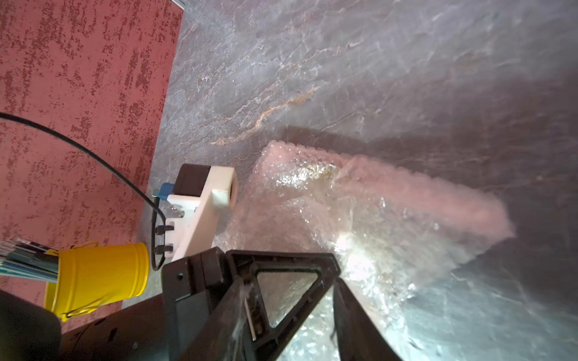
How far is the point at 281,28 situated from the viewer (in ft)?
0.829

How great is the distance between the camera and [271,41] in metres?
0.260

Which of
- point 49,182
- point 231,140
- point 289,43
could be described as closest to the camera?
point 289,43

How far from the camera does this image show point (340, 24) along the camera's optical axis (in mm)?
202

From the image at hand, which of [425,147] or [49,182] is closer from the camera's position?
[425,147]

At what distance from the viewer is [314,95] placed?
210 mm

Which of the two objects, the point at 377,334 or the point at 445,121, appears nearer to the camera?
the point at 377,334

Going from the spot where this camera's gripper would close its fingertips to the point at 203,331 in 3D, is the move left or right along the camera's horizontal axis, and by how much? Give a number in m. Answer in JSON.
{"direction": "left", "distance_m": 0.027}

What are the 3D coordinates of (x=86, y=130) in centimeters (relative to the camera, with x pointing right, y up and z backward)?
(-39.2, 8.7, -39.9)

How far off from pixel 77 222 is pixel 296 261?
502 mm

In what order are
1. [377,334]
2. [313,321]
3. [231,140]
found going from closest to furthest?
[377,334] < [313,321] < [231,140]

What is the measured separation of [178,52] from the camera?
436mm

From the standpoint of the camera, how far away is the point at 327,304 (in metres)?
0.169

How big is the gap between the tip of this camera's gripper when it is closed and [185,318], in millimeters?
52

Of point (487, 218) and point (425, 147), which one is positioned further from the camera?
point (425, 147)

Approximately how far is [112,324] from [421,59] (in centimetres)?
26.6

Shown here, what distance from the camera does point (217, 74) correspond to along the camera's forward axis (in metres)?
0.330

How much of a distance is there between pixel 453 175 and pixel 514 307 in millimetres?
73

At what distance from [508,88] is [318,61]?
149 mm

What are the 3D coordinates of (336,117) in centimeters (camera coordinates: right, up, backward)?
(4.8, 5.4, -19.1)

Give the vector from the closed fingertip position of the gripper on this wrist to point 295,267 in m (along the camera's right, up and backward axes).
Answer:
(0.007, -0.011, -0.053)

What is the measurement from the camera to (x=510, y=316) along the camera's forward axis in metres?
0.111

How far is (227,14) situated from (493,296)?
44.3cm

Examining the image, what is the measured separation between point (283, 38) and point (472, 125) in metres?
0.213

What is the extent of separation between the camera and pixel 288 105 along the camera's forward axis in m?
0.229

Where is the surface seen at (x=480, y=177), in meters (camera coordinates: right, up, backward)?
(0.122, 0.001, -0.126)

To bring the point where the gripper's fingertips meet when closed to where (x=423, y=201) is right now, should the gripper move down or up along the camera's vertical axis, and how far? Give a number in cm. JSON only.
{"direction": "up", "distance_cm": 3.5}
